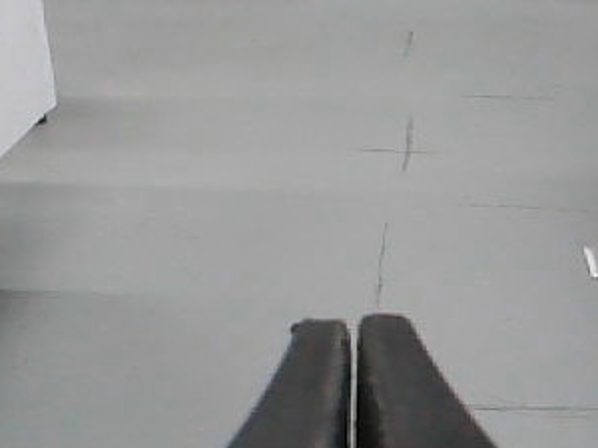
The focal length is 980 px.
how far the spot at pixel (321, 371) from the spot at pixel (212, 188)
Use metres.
My estimate is 2.275 metres.
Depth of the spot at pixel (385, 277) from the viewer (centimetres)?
The spot at pixel (385, 277) sits about 197.7 centimetres away.
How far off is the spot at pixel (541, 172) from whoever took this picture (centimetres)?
It's about 238.0 centimetres away.
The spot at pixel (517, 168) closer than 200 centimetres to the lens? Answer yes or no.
No
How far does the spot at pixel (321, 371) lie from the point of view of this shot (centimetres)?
About 10.3 centimetres from the camera.
